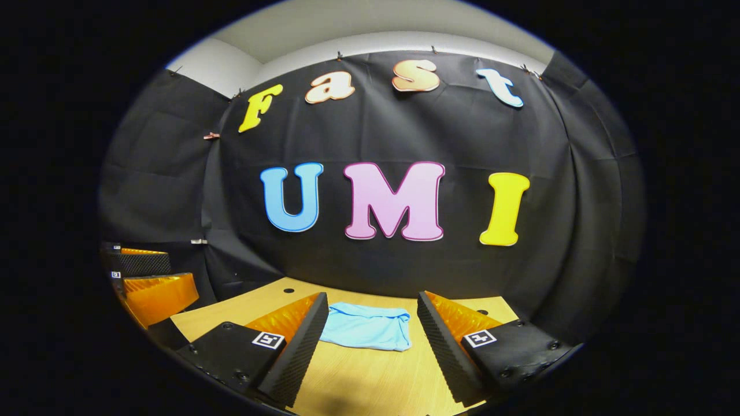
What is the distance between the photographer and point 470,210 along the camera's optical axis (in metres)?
0.584

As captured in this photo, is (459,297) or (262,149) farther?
(262,149)

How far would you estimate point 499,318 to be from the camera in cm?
44.6

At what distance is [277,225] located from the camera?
768 millimetres

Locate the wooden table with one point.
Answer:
(370, 381)

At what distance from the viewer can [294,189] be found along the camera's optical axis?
29.23 inches

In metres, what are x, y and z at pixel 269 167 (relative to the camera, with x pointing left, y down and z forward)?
(0.475, -0.237, 0.752)

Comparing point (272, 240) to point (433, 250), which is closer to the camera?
point (433, 250)

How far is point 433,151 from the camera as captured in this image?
0.600 m

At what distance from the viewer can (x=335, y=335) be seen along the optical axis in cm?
43.3

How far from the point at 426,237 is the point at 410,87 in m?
0.703

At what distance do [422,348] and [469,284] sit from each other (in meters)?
0.382

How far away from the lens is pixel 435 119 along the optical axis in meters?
0.587

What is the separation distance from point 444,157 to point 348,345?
0.756m

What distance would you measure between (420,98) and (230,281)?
142.5cm

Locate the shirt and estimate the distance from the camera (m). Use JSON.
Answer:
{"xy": [367, 327], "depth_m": 0.503}

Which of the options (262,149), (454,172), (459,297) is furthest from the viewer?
(262,149)

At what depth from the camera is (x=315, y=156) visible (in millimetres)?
711

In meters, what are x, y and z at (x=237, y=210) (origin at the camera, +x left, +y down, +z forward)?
(0.735, -0.012, 0.831)
